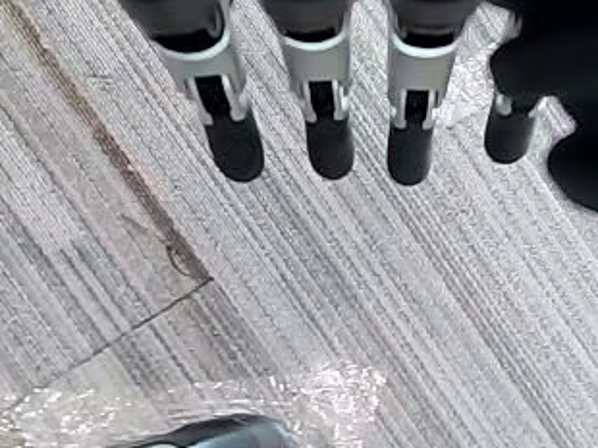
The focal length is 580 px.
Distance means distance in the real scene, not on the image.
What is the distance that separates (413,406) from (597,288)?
0.23m

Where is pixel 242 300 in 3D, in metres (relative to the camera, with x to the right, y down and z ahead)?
(-0.055, 0.076, 0.583)

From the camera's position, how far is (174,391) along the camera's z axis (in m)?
0.57

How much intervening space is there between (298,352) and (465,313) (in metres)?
0.18

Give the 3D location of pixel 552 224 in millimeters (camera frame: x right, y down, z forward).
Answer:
(271, 1, 596)

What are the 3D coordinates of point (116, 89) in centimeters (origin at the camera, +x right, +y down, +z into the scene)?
(-18.1, -13.3, 62.5)

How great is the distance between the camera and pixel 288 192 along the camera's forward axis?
1.972 feet

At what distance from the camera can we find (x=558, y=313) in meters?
0.58

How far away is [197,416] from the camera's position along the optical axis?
0.56 m

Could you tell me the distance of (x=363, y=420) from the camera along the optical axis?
0.56m

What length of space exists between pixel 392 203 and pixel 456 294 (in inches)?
4.51

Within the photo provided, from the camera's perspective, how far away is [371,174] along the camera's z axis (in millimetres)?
601

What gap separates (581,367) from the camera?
0.57m

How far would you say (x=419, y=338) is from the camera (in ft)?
1.88

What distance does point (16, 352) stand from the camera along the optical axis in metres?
0.59

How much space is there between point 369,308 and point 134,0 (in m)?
0.51

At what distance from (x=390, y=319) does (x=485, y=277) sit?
109 mm

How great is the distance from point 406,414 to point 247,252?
227 millimetres
